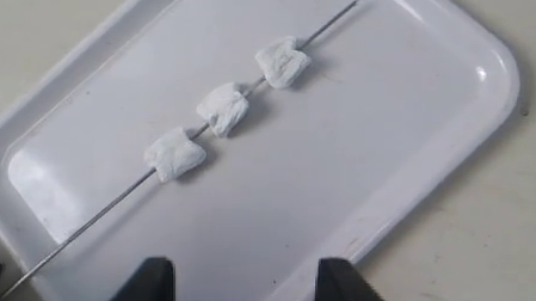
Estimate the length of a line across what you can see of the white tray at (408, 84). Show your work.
Physical size ≈ 19.4 cm
Opposite edges: (116, 12), (355, 260)
Apparent size = √((355 − 116)² + (260 − 12)²) = 344 px
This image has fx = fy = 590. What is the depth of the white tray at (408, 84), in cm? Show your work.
Distance = focal length × physical size ÷ apparent size = 590 × 19.4 ÷ 344 = 33.3 cm
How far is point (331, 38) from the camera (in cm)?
32.2
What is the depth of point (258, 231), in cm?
30.5
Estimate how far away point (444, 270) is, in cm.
28.6
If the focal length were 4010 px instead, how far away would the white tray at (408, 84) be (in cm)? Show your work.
Distance = focal length × physical size ÷ apparent size = 4010 × 19.4 ÷ 344 = 226.1 cm
